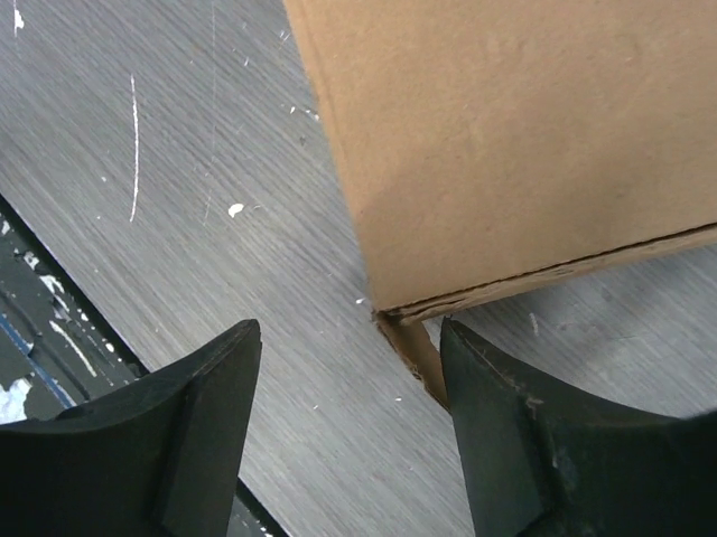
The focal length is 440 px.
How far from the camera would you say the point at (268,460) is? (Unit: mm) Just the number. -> 236
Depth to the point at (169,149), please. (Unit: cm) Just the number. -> 23.3
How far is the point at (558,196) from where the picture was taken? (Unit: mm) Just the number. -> 120
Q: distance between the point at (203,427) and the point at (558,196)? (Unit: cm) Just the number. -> 10.7
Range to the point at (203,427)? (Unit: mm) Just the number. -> 95
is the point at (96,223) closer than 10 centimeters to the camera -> No
